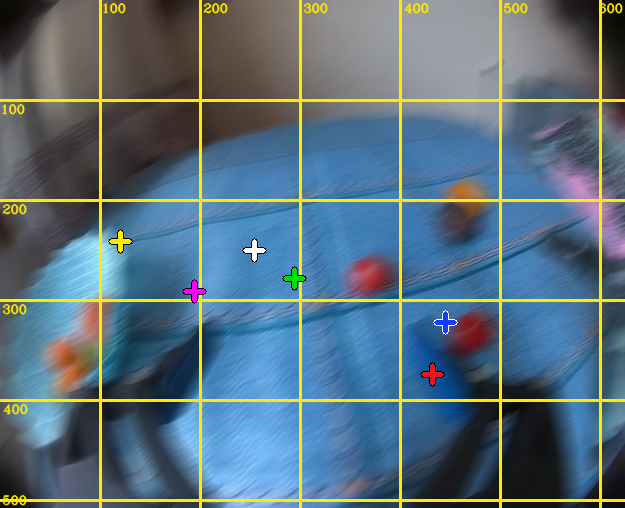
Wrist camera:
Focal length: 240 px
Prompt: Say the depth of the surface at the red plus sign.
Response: 8 cm

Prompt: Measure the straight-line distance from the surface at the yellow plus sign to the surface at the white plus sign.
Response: 20 cm

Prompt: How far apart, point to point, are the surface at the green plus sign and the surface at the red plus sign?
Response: 13 cm

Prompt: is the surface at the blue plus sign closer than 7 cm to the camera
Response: No

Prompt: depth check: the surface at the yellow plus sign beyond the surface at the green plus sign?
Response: Yes

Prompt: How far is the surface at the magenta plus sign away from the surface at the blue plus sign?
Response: 20 cm

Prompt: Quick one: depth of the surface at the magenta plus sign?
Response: 18 cm

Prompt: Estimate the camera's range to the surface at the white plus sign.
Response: 21 cm

